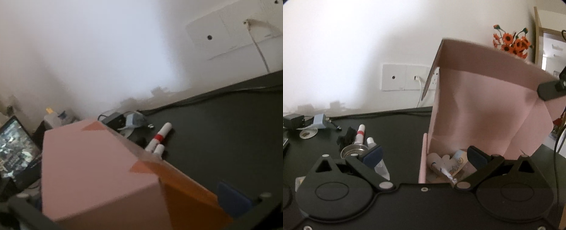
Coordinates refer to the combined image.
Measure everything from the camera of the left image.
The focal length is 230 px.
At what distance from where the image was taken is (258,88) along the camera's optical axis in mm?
387

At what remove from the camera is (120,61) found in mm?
581

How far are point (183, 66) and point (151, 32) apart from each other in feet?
0.36

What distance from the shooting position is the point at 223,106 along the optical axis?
418mm

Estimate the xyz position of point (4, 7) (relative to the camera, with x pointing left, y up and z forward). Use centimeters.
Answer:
(48.7, 39.1, 62.7)

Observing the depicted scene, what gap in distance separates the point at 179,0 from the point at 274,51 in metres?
0.22

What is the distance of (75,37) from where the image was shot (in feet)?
1.95

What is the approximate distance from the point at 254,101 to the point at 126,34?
333mm

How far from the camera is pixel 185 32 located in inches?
17.87

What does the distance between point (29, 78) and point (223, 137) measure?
2.544 ft

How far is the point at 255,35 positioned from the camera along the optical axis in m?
0.38

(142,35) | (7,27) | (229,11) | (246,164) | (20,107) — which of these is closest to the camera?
(246,164)

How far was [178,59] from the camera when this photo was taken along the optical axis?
0.51 meters

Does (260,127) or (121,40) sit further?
(121,40)

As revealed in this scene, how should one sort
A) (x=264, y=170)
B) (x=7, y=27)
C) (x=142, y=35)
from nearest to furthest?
(x=264, y=170) → (x=142, y=35) → (x=7, y=27)

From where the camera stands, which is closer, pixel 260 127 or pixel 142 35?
pixel 260 127

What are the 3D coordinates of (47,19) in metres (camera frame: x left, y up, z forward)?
(0.281, 0.291, 0.588)

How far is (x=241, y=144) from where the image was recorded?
310 mm

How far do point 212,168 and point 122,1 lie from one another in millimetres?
401

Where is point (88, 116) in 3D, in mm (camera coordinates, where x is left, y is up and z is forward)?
(192, -5, 793)

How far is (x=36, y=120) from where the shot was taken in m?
1.02

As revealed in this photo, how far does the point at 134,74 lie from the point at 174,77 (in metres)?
0.11

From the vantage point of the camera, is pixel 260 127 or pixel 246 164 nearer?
pixel 246 164
